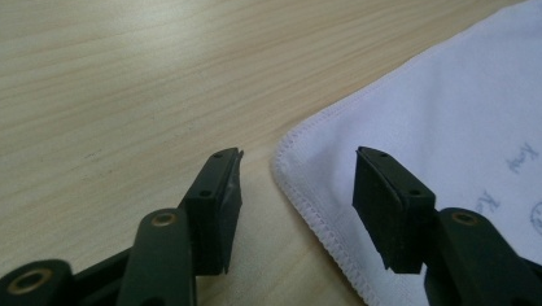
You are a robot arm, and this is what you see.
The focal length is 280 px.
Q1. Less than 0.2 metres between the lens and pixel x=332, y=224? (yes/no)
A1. yes

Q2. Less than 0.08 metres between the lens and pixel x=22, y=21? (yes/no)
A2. no

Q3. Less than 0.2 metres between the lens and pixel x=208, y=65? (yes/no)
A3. yes

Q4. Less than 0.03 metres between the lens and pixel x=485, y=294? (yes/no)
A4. no

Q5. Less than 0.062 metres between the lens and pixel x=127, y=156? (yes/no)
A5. no

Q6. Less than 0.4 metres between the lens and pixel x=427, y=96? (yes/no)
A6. yes

